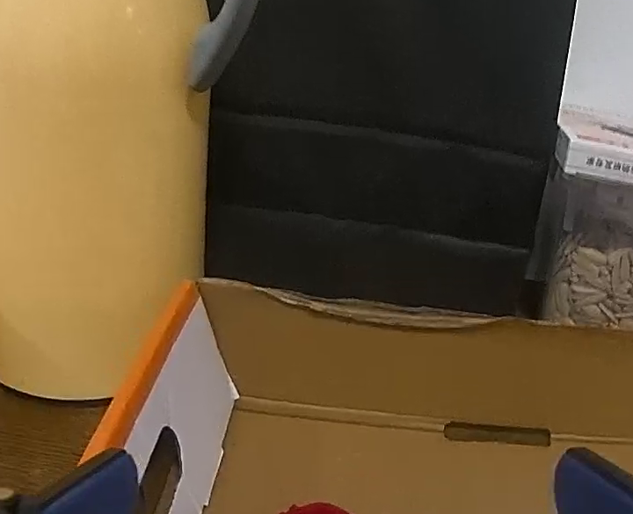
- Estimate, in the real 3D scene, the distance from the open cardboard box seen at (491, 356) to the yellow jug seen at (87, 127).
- 8.5 inches.
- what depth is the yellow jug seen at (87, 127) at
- 10.8 inches.
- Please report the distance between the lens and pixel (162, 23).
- 10.9 inches.
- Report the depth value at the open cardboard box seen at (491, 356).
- 12.1 inches.
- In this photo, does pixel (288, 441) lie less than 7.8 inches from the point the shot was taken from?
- Nope.
